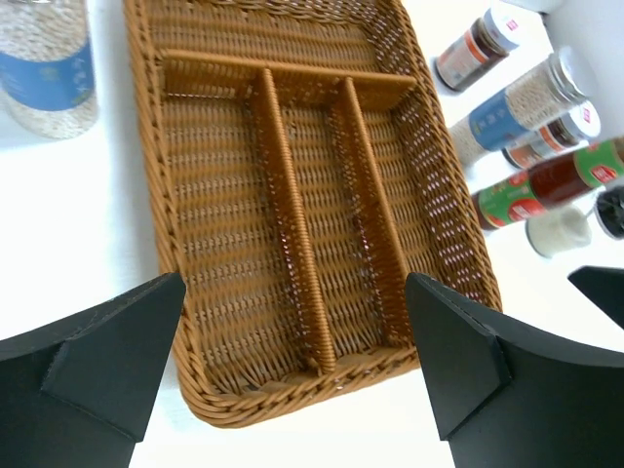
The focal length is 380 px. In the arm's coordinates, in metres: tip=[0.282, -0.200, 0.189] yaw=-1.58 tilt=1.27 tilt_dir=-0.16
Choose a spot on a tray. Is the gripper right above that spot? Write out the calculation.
Tray: at (156, 195)
Where the gripper would land: (207, 329)
Error right in the image: about -0.051 m
Error up in the image: about 0.080 m
Image right, in the arm's axes = (cos(yaw), sin(yaw)) = (cos(-1.58), sin(-1.58)) = (-0.009, -1.000)
Image up, in the arm's axes = (-sin(yaw), cos(yaw)) = (1.000, -0.009)
Move = error right * image right + error up * image up = -0.051 * (-0.009, -1.000) + 0.080 * (1.000, -0.009) = (0.080, 0.050) m
Goal = tip + move = (0.282, -0.200) + (0.080, 0.050) = (0.362, -0.150) m
Distance to move = sqrt(0.080^2 + 0.050^2) = 0.094 m
Lined up (within 0.02 m)? 0.094 >= 0.02, so no
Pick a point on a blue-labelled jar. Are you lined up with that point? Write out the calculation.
Blue-labelled jar: at (511, 102)
Where the gripper would land: (207, 329)
Error right in the image: about 0.279 m
Error up in the image: about 0.236 m
Image right, in the arm's axes = (cos(yaw), sin(yaw)) = (cos(-1.58), sin(-1.58)) = (-0.009, -1.000)
Image up, in the arm's axes = (-sin(yaw), cos(yaw)) = (1.000, -0.009)
Move = error right * image right + error up * image up = 0.279 * (-0.009, -1.000) + 0.236 * (1.000, -0.009) = (0.233, -0.281) m
Goal = tip + move = (0.282, -0.200) + (0.233, -0.281) = (0.515, -0.481) m
Distance to move = sqrt(0.233^2 + (-0.281)^2) = 0.365 m
Lined up (within 0.02 m)? 0.365 >= 0.02, so no
